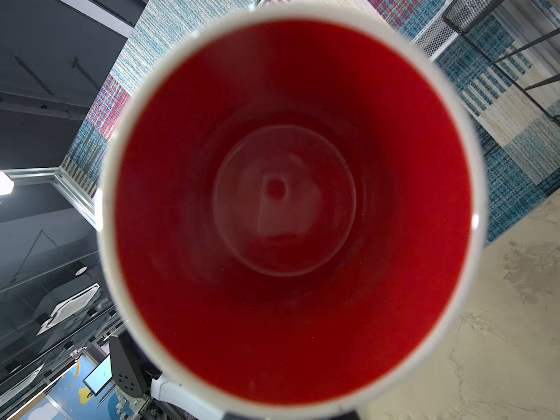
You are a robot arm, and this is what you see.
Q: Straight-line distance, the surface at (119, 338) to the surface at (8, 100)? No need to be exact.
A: roughly 2.83 m
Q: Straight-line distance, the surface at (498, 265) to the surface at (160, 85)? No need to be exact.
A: roughly 0.58 m
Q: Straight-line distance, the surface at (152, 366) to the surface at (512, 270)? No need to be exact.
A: roughly 0.62 m
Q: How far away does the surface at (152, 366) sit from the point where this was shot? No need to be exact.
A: 0.38 m or so.
